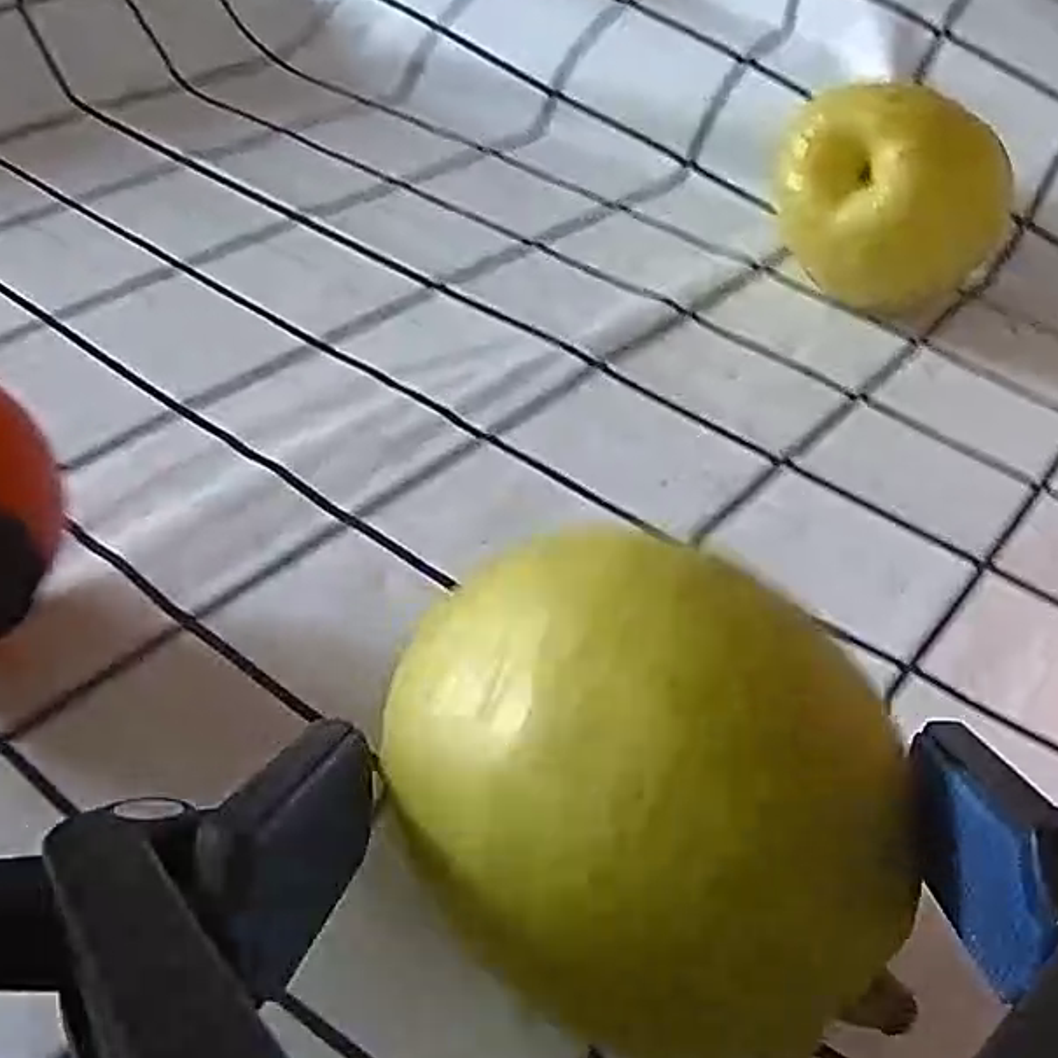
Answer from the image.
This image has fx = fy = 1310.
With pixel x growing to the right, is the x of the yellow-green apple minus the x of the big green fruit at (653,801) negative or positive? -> positive
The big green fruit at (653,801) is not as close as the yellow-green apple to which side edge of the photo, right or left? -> right
